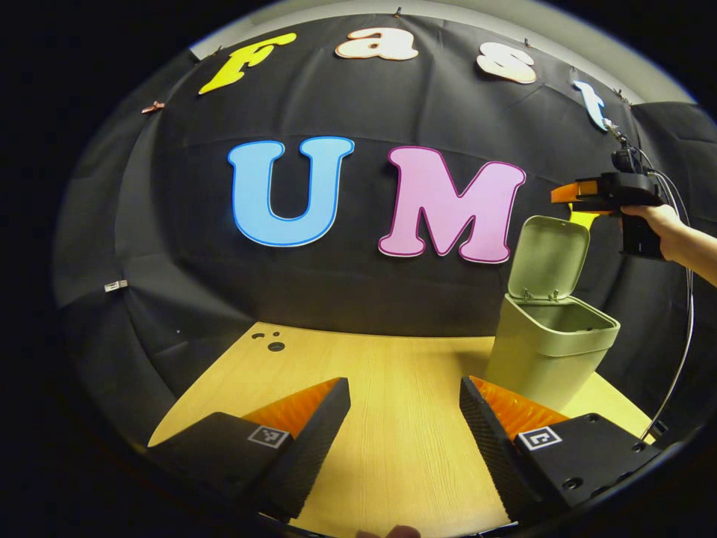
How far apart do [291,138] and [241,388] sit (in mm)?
650

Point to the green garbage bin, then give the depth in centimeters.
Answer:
[550, 352], 24.1 centimeters

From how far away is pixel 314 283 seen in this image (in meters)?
0.61

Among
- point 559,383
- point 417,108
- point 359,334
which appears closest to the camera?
point 559,383

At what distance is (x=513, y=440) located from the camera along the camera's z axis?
0.06 metres

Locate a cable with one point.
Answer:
(688, 336)

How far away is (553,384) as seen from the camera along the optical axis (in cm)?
25.4

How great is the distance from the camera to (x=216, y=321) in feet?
2.19

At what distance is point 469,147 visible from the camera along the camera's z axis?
0.46 m

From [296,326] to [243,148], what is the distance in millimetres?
572

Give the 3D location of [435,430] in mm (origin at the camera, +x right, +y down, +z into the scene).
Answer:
(127, 351, 339)

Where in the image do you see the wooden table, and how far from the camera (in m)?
[388,373], 0.523 m

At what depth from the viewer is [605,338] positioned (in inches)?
8.35

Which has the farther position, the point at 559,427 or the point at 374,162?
the point at 374,162

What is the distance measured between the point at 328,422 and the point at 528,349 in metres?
0.34

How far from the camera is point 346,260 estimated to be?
578 mm

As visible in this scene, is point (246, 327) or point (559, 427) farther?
point (246, 327)

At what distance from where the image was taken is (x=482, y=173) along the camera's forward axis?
477 millimetres

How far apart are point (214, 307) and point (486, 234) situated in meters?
0.82

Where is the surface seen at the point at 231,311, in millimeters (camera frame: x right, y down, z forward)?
(-402, 140, 658)
